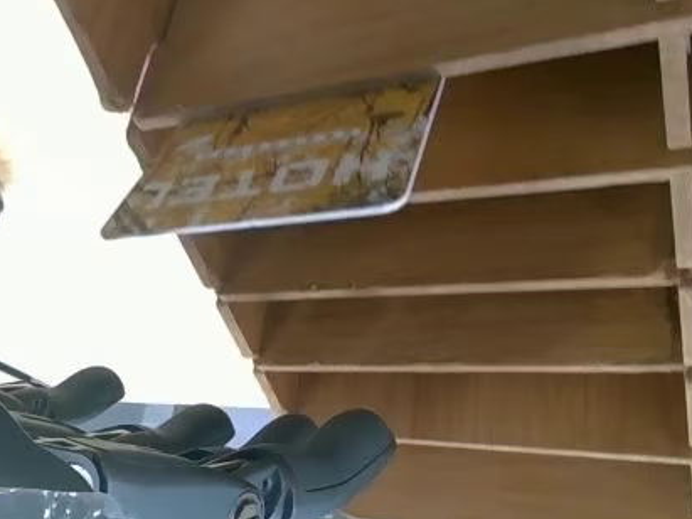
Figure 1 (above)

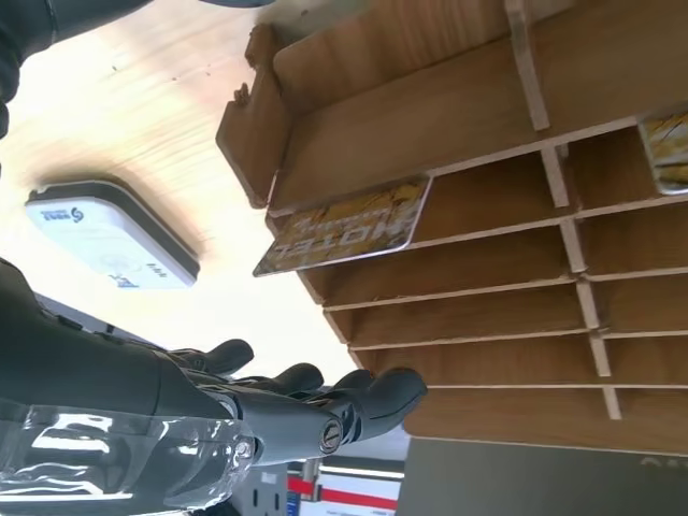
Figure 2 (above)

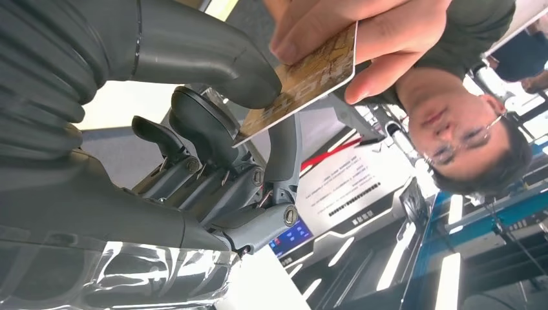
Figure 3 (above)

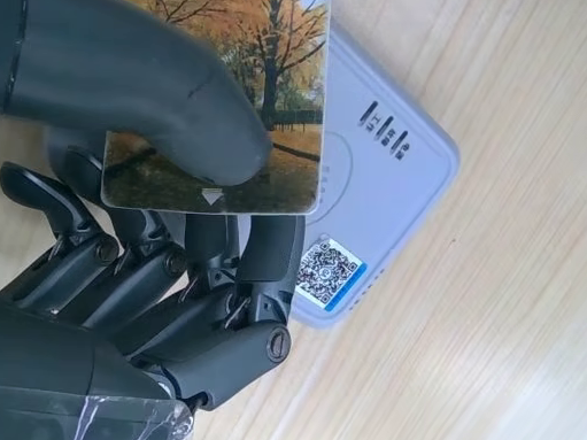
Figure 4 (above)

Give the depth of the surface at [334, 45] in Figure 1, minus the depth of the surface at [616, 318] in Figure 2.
-0.029 meters.
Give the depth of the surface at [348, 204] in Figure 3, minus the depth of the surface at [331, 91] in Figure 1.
3.100 meters.
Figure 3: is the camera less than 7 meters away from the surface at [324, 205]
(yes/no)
Yes.
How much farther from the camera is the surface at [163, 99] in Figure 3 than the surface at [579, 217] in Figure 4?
0.368 meters.
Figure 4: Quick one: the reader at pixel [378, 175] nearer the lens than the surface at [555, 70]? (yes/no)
Yes.
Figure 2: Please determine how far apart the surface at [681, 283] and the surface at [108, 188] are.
0.294 meters.
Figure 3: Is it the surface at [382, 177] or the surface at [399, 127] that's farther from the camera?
The surface at [382, 177].
